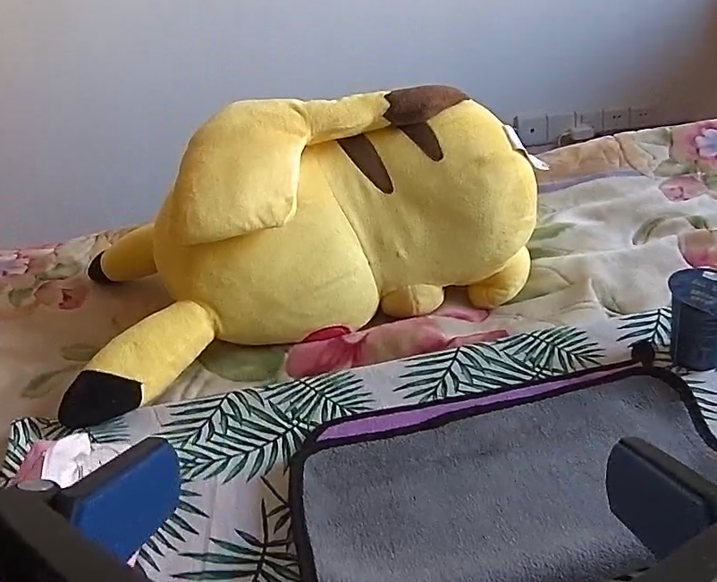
Is pixel (376, 275) nearer to the camera than pixel (515, 379), or the other way round? Format: JSON
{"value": "pixel (515, 379)"}

Farther one, pixel (604, 543) or pixel (535, 316)? Format: JSON
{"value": "pixel (535, 316)"}

Estimate the distance from the camera to pixel (353, 25). Report lengths in m. Format: JSON
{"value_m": 1.50}

the depth at pixel (2, 229) (m)? Format: JSON
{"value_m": 1.61}

